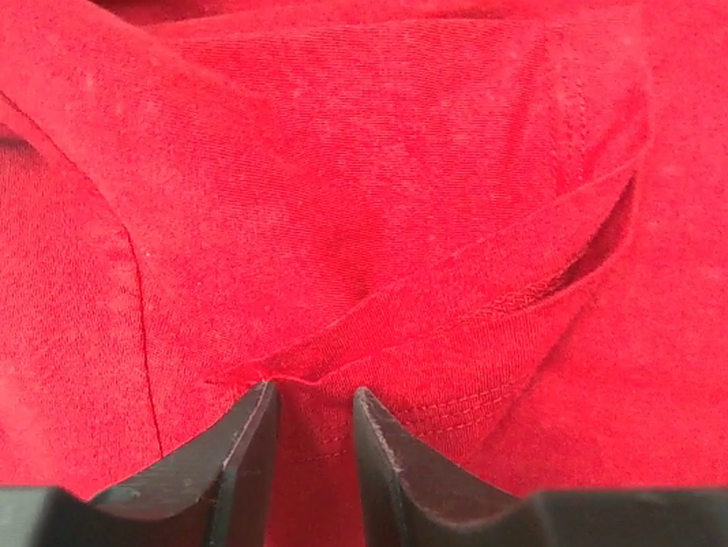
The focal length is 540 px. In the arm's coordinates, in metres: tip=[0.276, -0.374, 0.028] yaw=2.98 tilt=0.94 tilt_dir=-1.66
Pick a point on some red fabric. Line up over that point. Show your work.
Red fabric: pixel (480, 212)
Where the gripper would land: (311, 397)
Offset right in the image ≈ 0.047 m
Offset up in the image ≈ 0.050 m
Image right, in the arm's axes = (cos(yaw), sin(yaw)) = (cos(2.98), sin(2.98)) = (-0.987, 0.161)
Image up, in the arm's axes = (-sin(yaw), cos(yaw)) = (-0.161, -0.987)
Move = offset right · image right + offset up · image up = 0.047 · (-0.987, 0.161) + 0.050 · (-0.161, -0.987) = (-0.054, -0.042) m
Target = tip + move = (0.276, -0.374) + (-0.054, -0.042) = (0.222, -0.416) m
Distance to move = √((-0.054)² + (-0.042)²) = 0.068 m
Lined up to begin with (within 0.02 m)? 0.068 ≥ 0.02, so no
